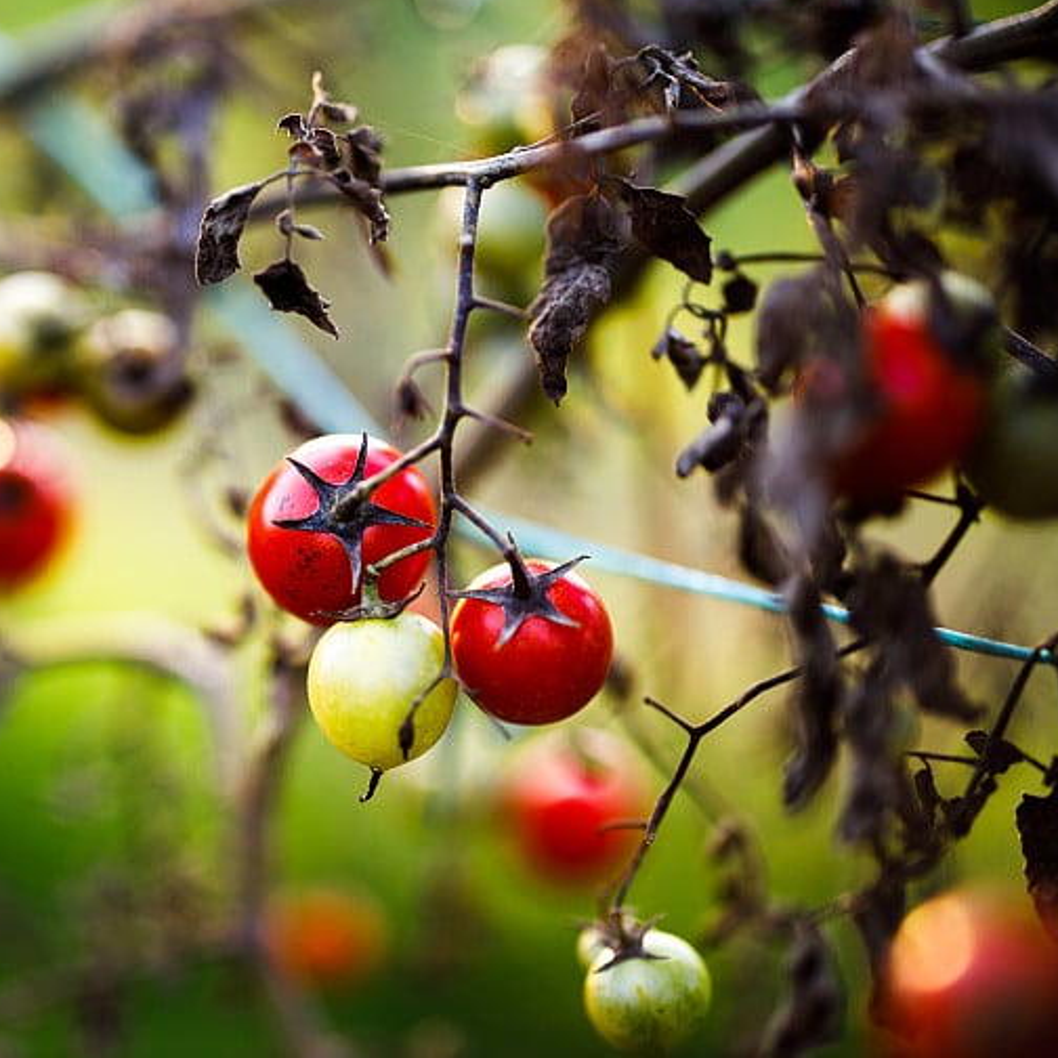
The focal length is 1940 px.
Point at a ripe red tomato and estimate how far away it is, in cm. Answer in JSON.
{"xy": [907, 401], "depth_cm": 24.7}
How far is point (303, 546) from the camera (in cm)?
28.7
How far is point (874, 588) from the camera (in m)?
0.26
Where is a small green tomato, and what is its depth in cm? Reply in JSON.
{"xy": [381, 687], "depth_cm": 27.6}
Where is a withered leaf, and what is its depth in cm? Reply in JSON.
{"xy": [811, 697], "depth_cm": 25.7}
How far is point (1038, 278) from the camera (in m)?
0.32
